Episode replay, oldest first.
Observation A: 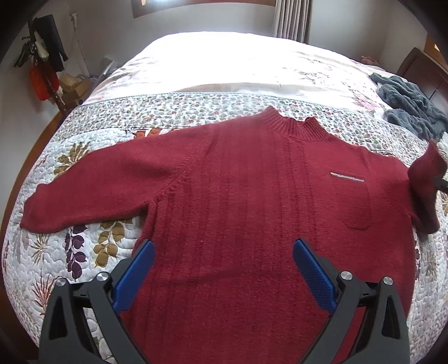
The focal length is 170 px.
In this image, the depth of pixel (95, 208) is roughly 203 millimetres.
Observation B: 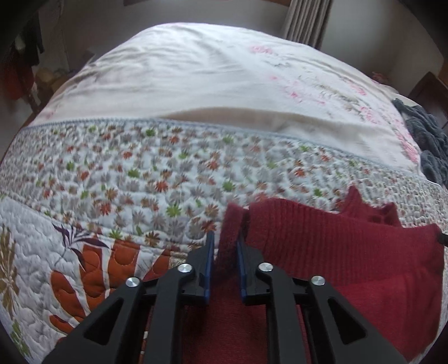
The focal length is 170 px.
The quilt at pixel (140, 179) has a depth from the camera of 153 millimetres.
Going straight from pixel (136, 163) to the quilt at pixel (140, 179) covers 22 millimetres.
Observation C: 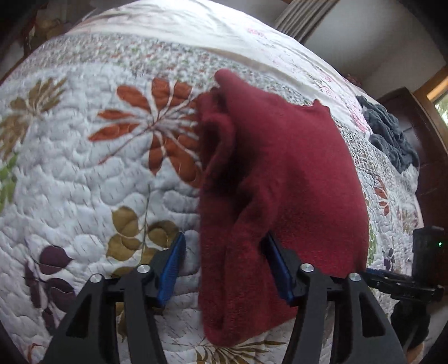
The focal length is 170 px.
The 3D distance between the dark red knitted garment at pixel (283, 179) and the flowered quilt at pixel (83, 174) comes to 150 millimetres.
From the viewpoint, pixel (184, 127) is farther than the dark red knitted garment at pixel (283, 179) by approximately 42 millimetres.
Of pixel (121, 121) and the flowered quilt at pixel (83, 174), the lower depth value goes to the flowered quilt at pixel (83, 174).
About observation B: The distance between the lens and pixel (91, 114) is 197 millimetres.
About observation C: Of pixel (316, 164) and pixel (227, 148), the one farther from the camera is pixel (316, 164).
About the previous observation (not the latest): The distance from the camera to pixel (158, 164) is 166 millimetres.
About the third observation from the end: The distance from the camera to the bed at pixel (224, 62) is 511 millimetres.
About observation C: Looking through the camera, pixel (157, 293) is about 61 millimetres away.
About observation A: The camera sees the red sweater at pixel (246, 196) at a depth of 226 millimetres.
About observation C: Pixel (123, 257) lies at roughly 92 millimetres from the camera.
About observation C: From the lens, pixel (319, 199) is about 133 millimetres away.
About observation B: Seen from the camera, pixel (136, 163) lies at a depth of 161 millimetres.
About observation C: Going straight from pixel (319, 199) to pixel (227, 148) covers 90 millimetres.
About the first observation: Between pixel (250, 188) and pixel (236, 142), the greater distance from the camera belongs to pixel (236, 142).
